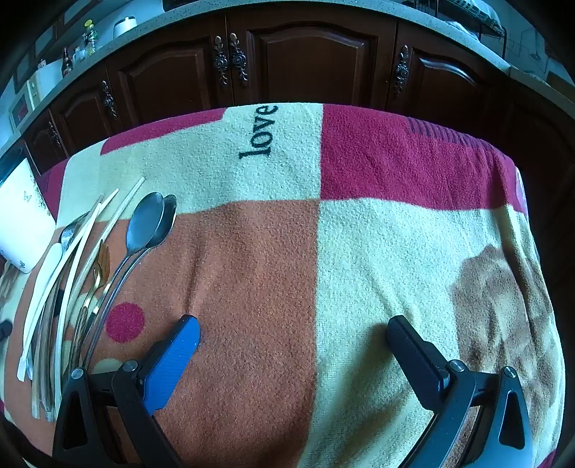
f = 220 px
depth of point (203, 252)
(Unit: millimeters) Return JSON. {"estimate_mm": 137}
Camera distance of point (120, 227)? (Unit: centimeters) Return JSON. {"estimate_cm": 15.4}
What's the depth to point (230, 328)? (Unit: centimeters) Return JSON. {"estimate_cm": 11.0}
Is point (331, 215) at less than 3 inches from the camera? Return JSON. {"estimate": false}
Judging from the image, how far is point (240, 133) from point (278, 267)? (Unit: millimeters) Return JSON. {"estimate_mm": 115}
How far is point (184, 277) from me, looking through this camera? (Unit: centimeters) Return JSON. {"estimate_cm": 12.8}
